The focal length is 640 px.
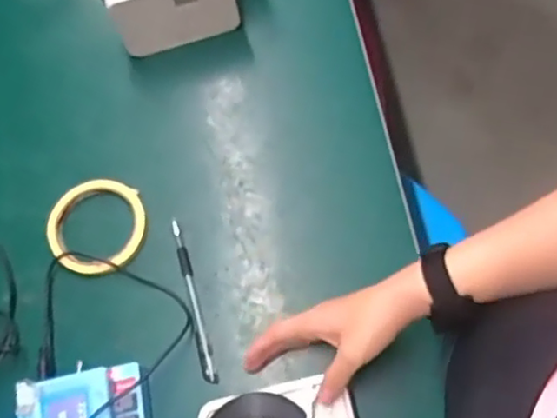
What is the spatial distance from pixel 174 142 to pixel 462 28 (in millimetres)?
1284

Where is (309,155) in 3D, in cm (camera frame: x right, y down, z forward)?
(3.4, -5.7, 67.2)

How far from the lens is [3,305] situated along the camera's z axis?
63.2cm

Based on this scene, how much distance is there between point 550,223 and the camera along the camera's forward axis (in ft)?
1.442

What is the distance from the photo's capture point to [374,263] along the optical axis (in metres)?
0.628

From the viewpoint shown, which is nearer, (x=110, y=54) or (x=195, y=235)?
(x=195, y=235)

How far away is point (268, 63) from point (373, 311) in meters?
0.329

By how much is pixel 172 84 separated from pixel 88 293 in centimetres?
23.2

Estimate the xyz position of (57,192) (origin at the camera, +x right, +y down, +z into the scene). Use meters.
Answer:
(-0.217, -0.019, 0.655)

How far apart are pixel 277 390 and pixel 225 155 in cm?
24.3

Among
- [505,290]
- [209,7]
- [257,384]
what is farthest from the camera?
[209,7]

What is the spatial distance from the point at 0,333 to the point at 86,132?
207mm

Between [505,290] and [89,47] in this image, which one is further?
[89,47]

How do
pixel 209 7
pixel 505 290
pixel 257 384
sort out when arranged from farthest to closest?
pixel 209 7 > pixel 257 384 > pixel 505 290

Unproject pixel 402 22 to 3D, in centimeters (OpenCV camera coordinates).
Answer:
(34.5, -51.9, 171.1)

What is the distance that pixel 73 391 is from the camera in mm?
566

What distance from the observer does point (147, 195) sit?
0.656 metres

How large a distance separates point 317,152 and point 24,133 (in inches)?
12.03

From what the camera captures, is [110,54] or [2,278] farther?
[110,54]

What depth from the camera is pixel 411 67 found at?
179.4 centimetres

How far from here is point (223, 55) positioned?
0.707 meters

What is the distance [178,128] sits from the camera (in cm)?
67.9

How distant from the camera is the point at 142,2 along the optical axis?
62.6cm
